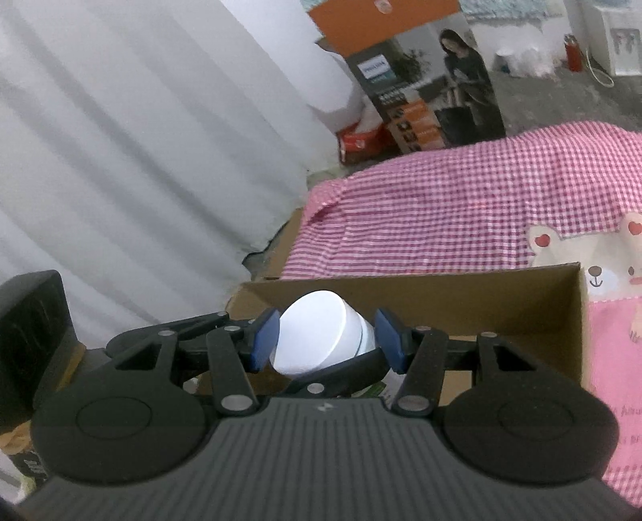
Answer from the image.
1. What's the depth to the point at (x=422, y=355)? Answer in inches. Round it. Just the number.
3
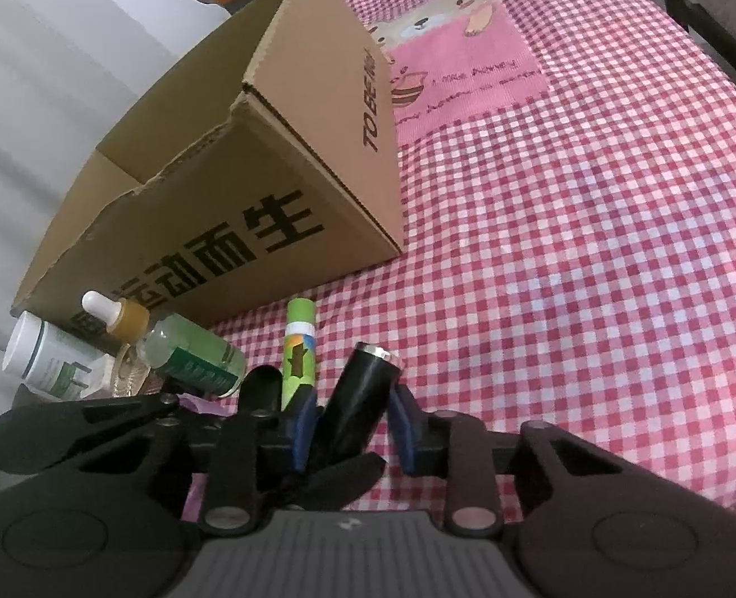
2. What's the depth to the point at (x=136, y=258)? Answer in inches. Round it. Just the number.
8
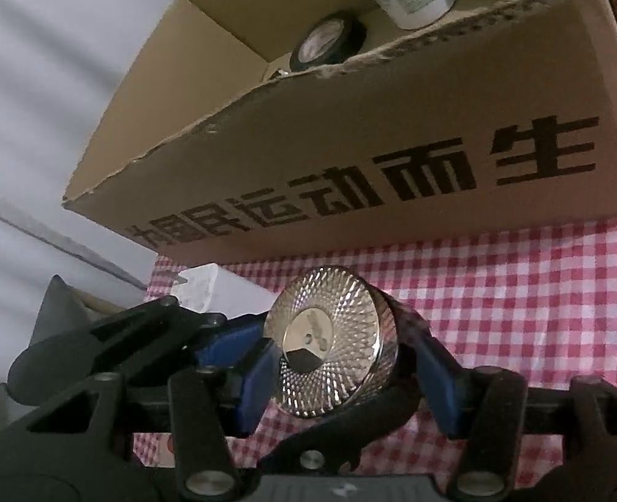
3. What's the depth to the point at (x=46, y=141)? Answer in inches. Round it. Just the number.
42
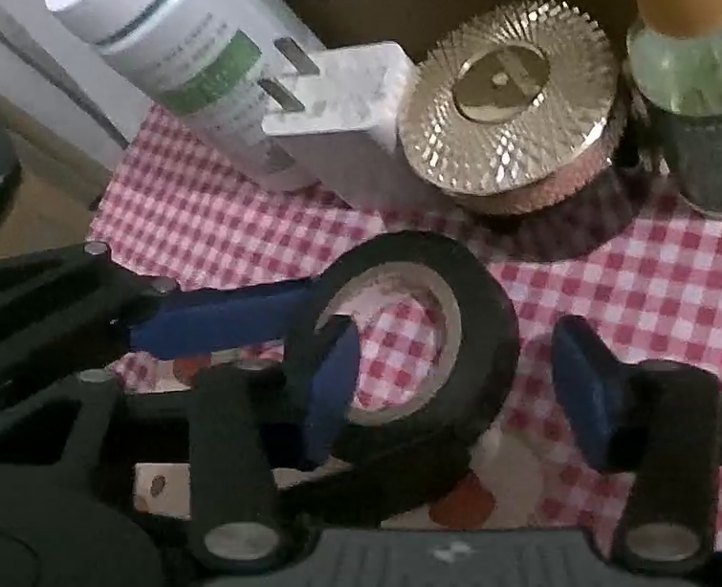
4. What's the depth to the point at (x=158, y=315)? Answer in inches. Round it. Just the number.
8
